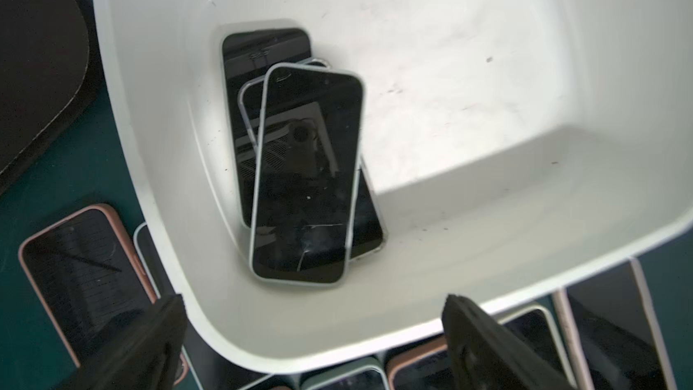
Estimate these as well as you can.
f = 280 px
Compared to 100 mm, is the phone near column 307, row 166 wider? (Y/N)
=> N.
